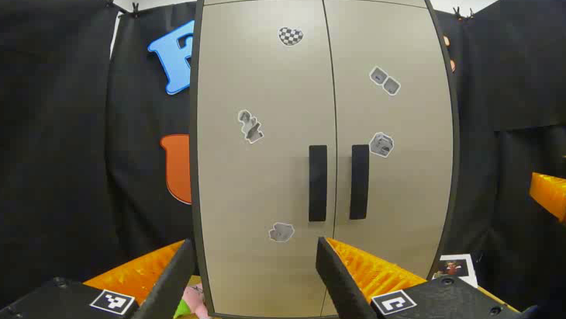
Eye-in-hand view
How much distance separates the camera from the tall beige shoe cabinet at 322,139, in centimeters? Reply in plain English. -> The z-distance from the camera to the tall beige shoe cabinet at 322,139 is 42cm.
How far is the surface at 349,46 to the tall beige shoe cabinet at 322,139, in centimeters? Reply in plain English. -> Measured point to point, the surface at 349,46 and the tall beige shoe cabinet at 322,139 are 20cm apart.
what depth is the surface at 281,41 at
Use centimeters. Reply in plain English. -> In camera coordinates, the surface at 281,41 has a depth of 42cm.
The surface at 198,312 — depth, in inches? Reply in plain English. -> The depth of the surface at 198,312 is 21in.
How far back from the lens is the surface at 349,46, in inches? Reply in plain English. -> Looking through the camera, the surface at 349,46 is about 16in away.
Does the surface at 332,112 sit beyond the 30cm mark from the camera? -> yep
